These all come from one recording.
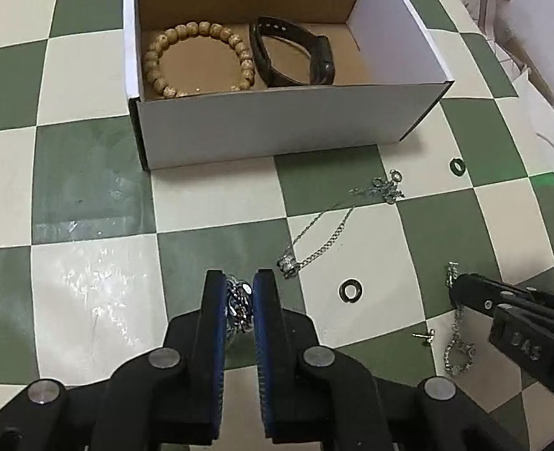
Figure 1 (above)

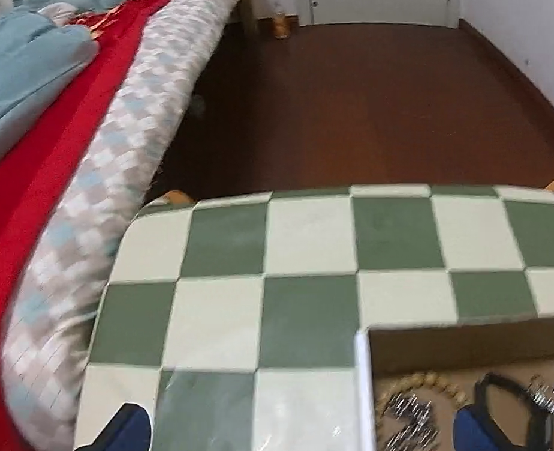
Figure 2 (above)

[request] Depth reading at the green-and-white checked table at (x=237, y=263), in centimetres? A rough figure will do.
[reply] 31 centimetres.
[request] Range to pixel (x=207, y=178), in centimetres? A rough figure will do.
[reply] 110 centimetres.
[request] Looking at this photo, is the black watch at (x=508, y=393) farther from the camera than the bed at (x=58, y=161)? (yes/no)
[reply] No.
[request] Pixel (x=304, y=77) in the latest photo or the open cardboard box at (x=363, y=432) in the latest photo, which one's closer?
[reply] The open cardboard box at (x=363, y=432) in the latest photo.
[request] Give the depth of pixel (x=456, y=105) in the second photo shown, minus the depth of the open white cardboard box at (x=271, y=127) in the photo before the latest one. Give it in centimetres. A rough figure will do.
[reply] 102 centimetres.
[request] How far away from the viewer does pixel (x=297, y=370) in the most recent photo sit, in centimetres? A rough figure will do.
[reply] 24 centimetres.
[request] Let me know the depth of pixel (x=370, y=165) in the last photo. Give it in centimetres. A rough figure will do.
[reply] 104 centimetres.
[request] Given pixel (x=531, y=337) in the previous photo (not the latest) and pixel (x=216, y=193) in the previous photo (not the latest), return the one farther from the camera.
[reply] Pixel (x=216, y=193) in the previous photo (not the latest).
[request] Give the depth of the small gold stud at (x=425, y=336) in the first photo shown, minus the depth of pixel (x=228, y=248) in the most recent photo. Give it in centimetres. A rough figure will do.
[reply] -10 centimetres.
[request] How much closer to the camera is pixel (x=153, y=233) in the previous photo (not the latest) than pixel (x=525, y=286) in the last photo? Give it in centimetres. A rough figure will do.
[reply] 4 centimetres.
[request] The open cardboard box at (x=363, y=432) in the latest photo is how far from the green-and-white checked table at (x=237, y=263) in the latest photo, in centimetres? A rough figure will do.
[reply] 19 centimetres.
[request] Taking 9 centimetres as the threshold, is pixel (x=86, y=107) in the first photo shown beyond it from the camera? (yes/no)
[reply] Yes.
